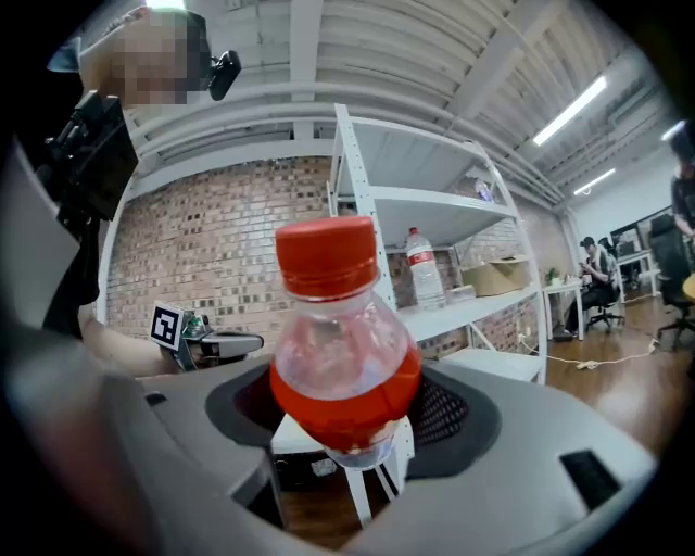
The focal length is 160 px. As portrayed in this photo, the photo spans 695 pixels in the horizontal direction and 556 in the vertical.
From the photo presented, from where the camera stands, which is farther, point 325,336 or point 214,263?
point 214,263

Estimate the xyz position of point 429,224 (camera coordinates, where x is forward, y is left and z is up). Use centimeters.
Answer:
(75.3, -40.1, 24.4)

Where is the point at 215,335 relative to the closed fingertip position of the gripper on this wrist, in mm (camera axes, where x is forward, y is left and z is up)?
(132, 235, -60)

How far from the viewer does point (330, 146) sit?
1292mm

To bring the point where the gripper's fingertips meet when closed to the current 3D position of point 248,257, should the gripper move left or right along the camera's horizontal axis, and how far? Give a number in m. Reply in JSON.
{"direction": "left", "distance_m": 0.656}

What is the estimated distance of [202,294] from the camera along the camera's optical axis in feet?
2.849

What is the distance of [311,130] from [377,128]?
99.3 cm

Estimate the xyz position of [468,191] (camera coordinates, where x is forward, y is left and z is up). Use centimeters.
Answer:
(149.3, -134.4, 91.7)

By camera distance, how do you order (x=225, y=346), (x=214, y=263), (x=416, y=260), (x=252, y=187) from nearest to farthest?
(x=225, y=346) → (x=416, y=260) → (x=214, y=263) → (x=252, y=187)

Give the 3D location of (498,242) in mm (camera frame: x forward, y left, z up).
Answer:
(1434, -1669, 338)

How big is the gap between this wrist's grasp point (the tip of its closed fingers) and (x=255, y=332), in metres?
1.016

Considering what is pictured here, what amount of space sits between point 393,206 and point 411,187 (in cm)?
77.6

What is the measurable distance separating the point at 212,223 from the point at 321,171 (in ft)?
3.103

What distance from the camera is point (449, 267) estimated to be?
122.3cm

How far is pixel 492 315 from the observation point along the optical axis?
120.6cm

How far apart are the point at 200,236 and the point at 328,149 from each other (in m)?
1.286

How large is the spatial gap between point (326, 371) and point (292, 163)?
1.547 meters

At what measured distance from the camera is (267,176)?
1122mm

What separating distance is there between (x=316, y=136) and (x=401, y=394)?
209.4cm

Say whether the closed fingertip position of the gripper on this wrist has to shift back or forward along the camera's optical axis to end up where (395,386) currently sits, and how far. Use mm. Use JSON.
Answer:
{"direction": "back", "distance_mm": 35}

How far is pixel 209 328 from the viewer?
9.95 inches

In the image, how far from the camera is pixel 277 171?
114.7cm

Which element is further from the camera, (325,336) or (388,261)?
(388,261)

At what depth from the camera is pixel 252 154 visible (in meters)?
1.142

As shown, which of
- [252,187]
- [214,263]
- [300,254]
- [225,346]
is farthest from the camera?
[252,187]

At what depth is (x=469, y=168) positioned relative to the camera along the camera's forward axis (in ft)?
2.855

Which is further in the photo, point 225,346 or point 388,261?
point 388,261
